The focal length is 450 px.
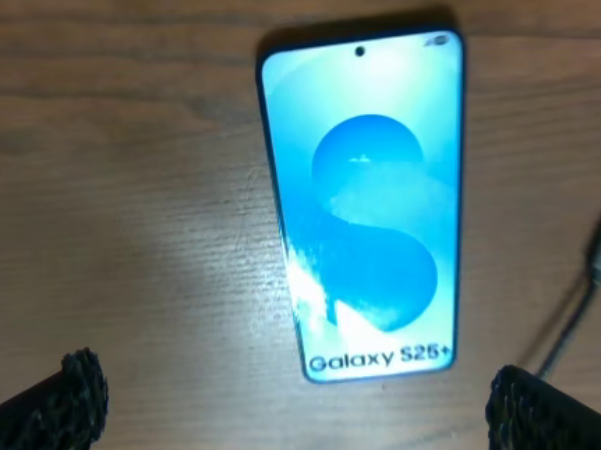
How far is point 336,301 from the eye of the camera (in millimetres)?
205

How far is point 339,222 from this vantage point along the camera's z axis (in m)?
0.190

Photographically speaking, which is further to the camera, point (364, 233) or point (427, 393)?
point (427, 393)

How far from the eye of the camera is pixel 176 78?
0.172 m

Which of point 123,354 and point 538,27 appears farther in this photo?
point 123,354

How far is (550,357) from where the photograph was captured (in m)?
0.234

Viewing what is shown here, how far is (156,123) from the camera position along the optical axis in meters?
0.178

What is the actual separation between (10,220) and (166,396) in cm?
11.6

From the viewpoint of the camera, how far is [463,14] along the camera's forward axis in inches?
6.57

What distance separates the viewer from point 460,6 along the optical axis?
0.544 ft

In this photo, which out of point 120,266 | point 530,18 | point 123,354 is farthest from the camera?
point 123,354

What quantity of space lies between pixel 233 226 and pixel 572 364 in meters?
0.193

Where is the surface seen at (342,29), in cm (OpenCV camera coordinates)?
(1.5, -7.2, 16.7)

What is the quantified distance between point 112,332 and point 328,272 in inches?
4.33

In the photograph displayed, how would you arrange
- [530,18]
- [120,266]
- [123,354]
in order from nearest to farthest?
1. [530,18]
2. [120,266]
3. [123,354]

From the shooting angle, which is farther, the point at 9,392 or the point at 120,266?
the point at 9,392

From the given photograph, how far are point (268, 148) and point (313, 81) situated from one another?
3.0cm

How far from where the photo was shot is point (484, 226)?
202 mm

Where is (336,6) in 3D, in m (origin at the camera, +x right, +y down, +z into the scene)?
(0.013, -0.079, 0.164)

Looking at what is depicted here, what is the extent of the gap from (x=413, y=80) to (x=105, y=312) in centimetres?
17.1

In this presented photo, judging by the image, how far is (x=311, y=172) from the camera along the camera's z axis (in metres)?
0.181

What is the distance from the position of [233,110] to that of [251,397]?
15.0 centimetres

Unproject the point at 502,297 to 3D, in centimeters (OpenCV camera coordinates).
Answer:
(9.8, 3.5, 21.9)
